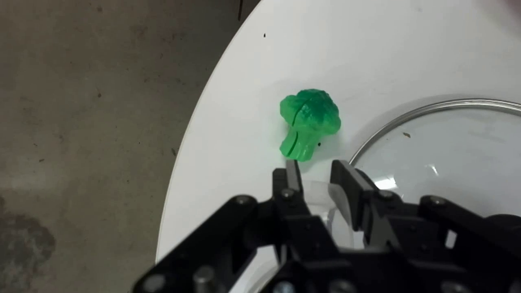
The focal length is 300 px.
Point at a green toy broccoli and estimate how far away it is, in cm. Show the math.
Pixel: (311, 116)
Edges: (310, 88), (310, 159)
Apparent size = 159 − 88 = 71 px
Physical size ≈ 5.9 cm
Distance = focal length × physical size ÷ apparent size = 300 × 5.9 ÷ 71 = 24.9 cm
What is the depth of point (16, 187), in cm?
111.9
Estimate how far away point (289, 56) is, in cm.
31.1
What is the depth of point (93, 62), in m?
1.136
